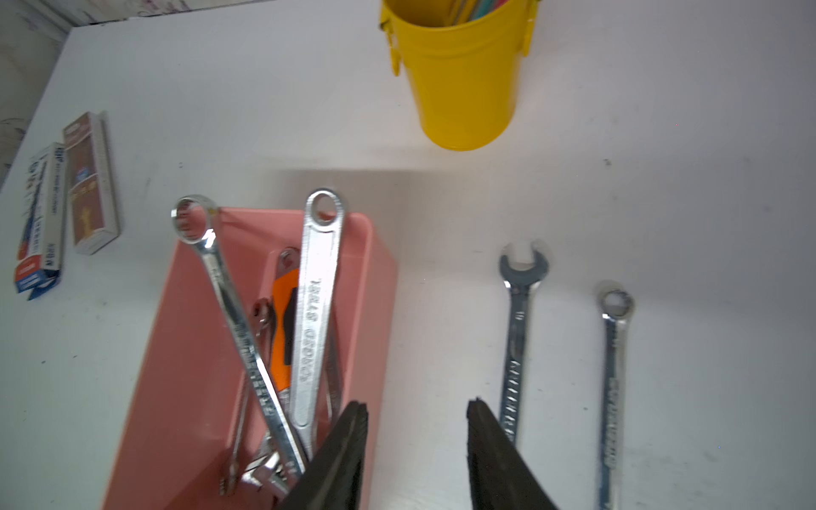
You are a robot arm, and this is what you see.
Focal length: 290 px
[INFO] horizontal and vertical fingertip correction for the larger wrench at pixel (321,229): 5.6 centimetres left and 2.0 centimetres up
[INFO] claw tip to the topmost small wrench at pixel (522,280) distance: 16.4 centimetres
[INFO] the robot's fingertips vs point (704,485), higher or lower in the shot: higher
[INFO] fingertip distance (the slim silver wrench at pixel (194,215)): 21.4 centimetres
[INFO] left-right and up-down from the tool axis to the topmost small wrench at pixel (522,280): 9.0 centimetres right and 3.2 centimetres down
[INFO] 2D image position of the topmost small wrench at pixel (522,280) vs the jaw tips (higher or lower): higher
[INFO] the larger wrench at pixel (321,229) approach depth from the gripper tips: 10.6 centimetres
